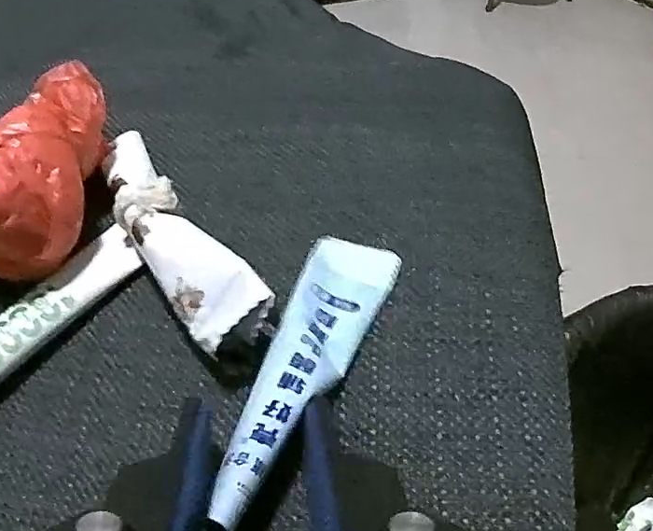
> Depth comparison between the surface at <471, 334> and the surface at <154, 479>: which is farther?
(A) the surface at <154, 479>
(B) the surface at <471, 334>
(B)
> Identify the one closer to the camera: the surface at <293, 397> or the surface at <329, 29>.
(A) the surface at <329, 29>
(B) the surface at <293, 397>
(B)
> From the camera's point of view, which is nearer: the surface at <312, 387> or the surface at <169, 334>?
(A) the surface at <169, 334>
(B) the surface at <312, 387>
(B)
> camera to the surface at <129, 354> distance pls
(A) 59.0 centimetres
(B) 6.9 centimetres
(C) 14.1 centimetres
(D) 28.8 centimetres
(C)
